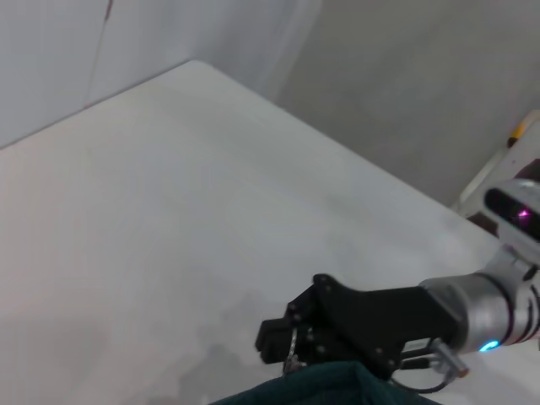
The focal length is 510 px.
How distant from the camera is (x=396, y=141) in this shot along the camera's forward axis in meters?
1.502

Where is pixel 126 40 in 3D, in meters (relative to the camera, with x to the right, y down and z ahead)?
(-0.148, -0.176, 0.553)

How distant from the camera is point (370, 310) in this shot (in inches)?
13.75

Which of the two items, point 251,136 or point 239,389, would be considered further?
point 251,136

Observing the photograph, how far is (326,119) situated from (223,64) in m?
0.664

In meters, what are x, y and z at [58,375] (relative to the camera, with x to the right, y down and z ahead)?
(-0.138, 0.114, 0.347)

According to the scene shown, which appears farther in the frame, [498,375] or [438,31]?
[438,31]

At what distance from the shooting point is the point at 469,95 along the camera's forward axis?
4.564 feet

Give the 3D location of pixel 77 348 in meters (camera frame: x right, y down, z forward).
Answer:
(-0.132, 0.102, 0.366)

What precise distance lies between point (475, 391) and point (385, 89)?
3.464 ft

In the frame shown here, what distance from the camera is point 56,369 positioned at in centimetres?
34.9

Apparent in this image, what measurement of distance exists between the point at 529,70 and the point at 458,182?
36.1 centimetres

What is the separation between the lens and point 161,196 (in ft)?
1.728

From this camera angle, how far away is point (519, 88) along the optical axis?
136.0cm

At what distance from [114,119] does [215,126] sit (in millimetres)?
138

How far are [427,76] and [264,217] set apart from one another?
98.8 cm

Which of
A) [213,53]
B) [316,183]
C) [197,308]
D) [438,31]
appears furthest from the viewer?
[438,31]

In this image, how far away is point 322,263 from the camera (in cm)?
56.0

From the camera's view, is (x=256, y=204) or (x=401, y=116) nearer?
(x=256, y=204)

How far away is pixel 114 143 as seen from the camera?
555 millimetres

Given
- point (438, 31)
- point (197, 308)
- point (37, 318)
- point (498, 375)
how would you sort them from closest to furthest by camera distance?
point (37, 318)
point (197, 308)
point (498, 375)
point (438, 31)

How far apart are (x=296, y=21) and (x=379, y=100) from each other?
1.225ft

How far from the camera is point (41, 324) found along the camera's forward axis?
1.210 ft
